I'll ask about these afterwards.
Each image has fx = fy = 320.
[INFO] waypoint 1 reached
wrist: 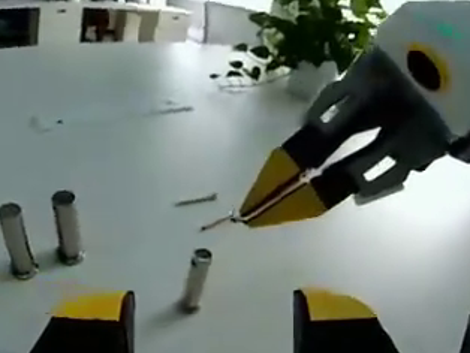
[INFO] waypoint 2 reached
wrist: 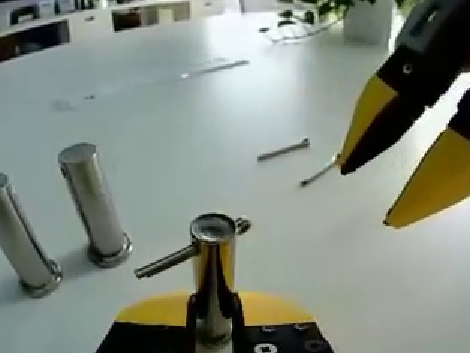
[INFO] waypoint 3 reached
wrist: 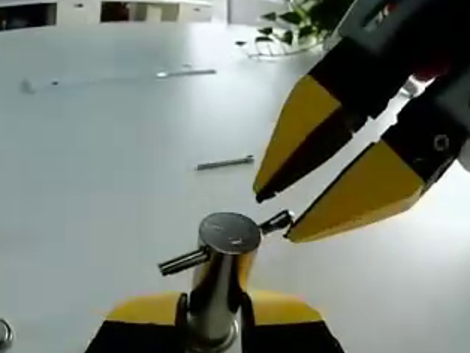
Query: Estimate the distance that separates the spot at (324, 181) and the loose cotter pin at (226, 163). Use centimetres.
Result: 8.4
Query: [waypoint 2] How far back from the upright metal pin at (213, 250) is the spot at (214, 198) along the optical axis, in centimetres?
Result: 11.8
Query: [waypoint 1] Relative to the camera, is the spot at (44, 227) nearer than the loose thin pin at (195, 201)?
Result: Yes
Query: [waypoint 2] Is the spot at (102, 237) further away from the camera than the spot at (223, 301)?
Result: Yes
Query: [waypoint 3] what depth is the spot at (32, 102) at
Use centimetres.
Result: 29.2
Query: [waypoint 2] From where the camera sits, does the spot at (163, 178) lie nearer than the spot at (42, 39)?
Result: Yes
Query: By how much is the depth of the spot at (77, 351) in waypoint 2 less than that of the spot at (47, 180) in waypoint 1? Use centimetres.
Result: 20.2
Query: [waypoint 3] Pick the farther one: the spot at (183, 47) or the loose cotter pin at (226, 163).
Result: spot at (183, 47)
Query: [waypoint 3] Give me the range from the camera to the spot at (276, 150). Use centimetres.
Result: 11.4
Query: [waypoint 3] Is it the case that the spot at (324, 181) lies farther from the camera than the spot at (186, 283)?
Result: Yes
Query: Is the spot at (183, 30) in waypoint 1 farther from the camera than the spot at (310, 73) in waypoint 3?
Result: Yes
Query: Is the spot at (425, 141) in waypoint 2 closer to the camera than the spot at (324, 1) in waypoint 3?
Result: Yes
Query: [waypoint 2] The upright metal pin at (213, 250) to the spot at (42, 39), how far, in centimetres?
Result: 485.3
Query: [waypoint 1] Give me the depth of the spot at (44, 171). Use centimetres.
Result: 32.6
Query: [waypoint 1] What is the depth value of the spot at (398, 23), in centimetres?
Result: 12.5
